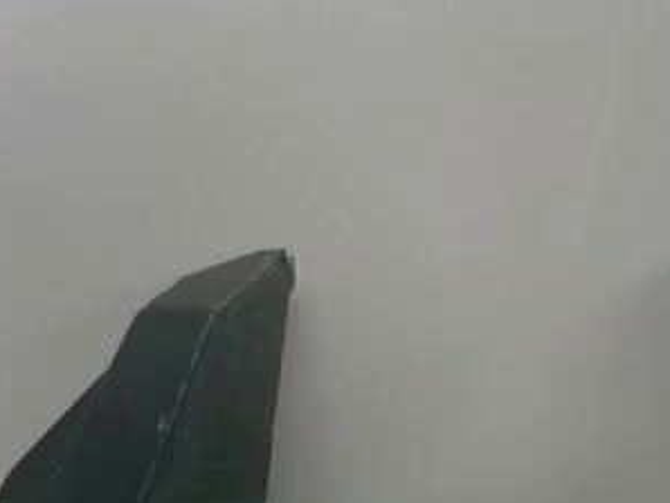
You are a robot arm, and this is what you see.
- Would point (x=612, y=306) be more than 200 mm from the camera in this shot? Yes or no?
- no
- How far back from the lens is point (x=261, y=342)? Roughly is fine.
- 84 mm
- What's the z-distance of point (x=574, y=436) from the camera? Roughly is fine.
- 96 mm
